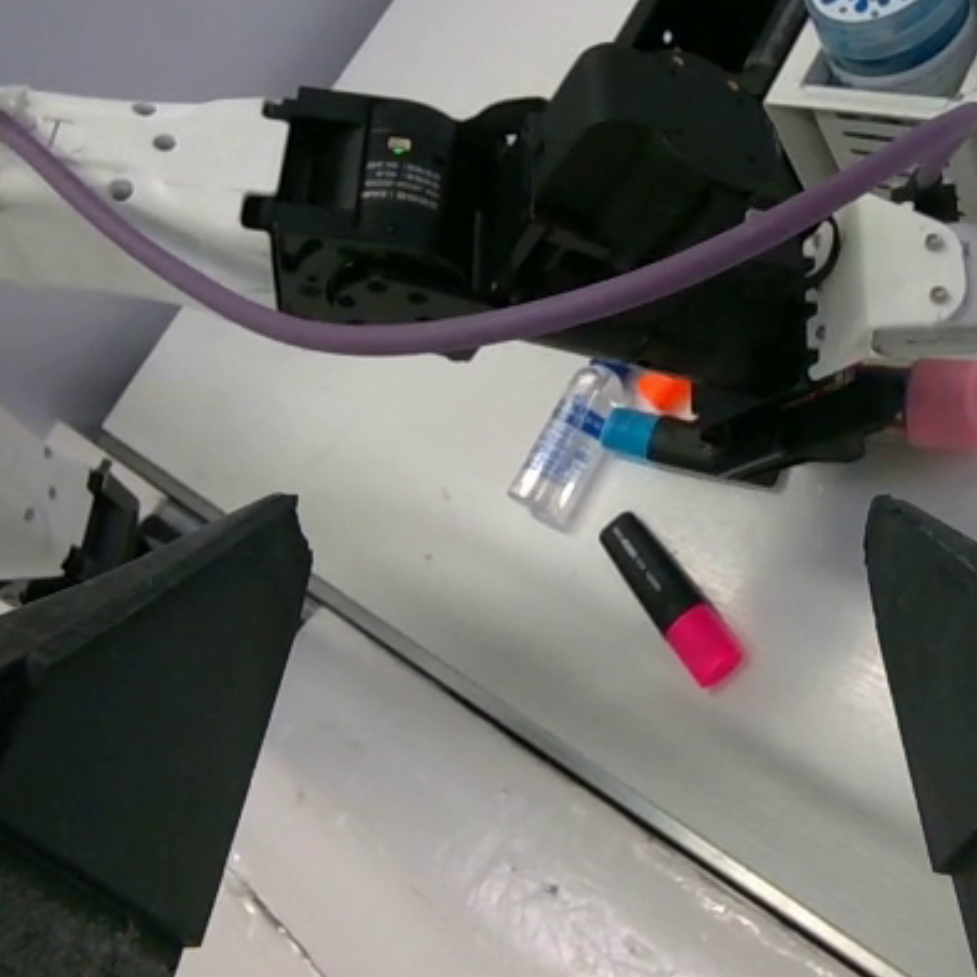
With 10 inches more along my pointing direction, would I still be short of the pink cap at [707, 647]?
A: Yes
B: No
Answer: B
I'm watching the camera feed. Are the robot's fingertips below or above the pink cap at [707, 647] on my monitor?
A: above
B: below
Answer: A
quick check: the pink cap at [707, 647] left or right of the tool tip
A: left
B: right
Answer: B
